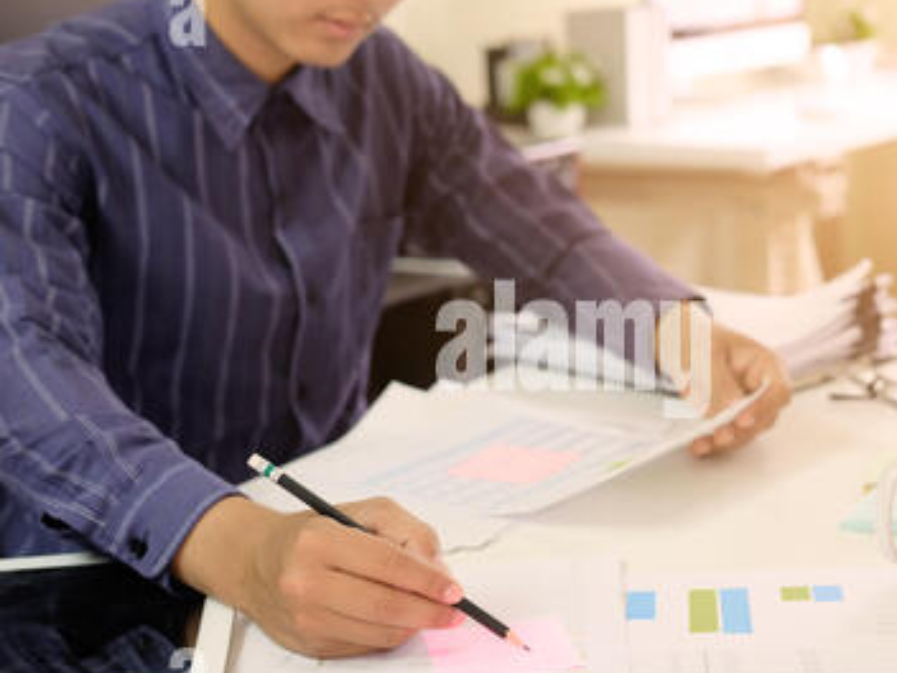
Give me the range from the camera to the white paper seen at (416,671). [meters]
Roughly 1.12 m

Is the document with chart seen at (490,452) less than 0.78 m from the camera? (Y/N)
N

I want to know how far the pencil is from the camera. [meters]
Roughly 1.16 m

Tell me the distance between the pencil seen at (355,526) and the document with chart seen at (490,452). [meters]
Roughly 0.27 m

the depth at the spot at (268,82), in meters?
Roughly 1.59 m

How far into the scene is the spot at (39,579), counting from the camera, in meters?
Roughly 1.25 m

Need depth of the spot at (200,602) from the camera. [meters]
Roughly 1.21 m

